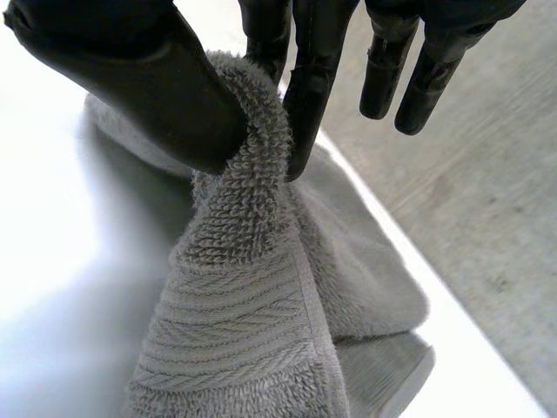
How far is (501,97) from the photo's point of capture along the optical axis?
1.883 ft

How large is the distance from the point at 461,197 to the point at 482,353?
0.255m

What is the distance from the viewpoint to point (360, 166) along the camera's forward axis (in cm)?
73.2

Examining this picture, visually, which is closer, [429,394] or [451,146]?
[429,394]

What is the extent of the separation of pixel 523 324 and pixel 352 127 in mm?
474

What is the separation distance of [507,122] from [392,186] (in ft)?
0.714

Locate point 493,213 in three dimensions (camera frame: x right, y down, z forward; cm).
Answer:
(36.2, 1.3, 56.7)

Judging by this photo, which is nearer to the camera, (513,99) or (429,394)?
(429,394)

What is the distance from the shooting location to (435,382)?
16.57 inches

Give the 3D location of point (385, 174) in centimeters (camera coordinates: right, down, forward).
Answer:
(22.2, -6.4, 69.5)

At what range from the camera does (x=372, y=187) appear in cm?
70.9

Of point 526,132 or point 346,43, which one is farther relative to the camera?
point 346,43

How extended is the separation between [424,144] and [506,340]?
357mm

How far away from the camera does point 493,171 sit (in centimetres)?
57.1

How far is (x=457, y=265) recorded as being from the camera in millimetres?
594

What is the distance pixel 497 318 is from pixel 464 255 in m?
0.109

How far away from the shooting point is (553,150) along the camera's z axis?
0.523m

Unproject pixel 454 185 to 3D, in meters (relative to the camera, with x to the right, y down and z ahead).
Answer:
(0.320, -0.038, 0.610)

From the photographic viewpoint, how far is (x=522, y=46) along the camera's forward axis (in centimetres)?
56.1

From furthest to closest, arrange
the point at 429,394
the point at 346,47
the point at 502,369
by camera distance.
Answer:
the point at 346,47 > the point at 502,369 > the point at 429,394

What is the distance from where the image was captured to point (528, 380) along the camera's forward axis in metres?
0.517

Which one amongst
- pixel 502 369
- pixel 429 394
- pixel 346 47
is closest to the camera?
pixel 429 394

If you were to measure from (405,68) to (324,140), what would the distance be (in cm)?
21.5
